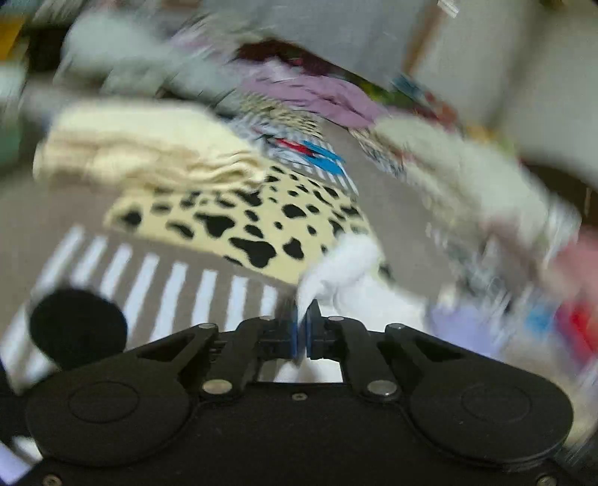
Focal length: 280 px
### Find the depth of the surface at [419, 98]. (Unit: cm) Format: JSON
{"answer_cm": 138.8}

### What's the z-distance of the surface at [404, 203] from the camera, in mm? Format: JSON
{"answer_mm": 557}

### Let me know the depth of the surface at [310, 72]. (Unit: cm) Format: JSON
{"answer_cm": 130.3}

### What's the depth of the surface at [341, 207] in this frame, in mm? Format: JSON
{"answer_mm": 397}

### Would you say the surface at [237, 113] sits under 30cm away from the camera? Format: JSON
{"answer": false}

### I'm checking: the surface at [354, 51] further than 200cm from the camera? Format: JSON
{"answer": false}

